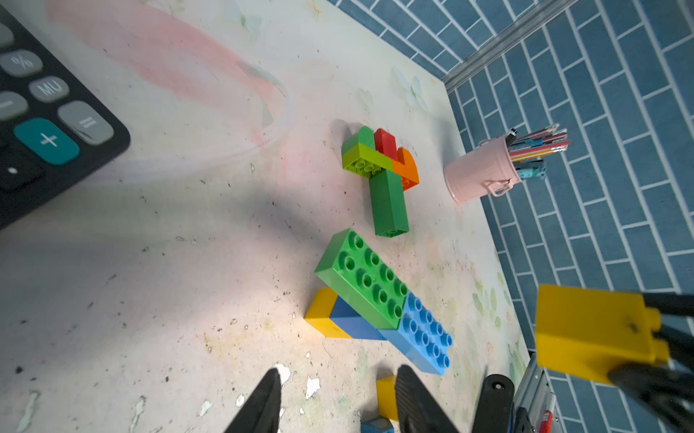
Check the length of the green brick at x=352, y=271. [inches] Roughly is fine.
3 in
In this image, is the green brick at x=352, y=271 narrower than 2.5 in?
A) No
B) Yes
B) Yes
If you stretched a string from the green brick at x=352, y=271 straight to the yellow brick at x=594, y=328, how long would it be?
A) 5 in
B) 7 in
A) 5 in
